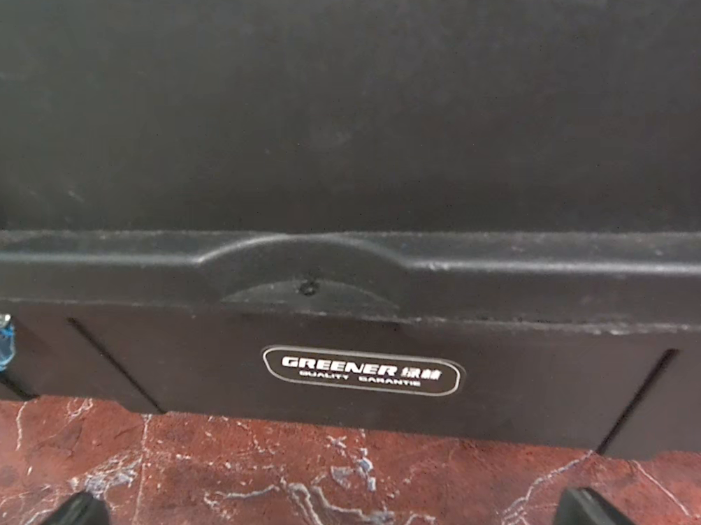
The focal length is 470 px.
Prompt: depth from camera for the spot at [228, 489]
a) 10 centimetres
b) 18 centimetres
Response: b

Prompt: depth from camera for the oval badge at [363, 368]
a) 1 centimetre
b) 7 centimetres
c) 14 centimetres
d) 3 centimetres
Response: c

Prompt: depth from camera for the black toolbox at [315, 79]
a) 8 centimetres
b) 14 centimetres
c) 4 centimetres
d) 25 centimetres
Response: a

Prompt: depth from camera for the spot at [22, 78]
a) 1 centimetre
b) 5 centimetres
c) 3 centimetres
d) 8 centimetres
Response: d

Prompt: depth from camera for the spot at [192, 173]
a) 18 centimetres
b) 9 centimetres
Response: b

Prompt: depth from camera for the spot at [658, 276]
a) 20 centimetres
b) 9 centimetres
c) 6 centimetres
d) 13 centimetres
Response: b

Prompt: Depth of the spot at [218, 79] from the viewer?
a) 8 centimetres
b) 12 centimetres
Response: a

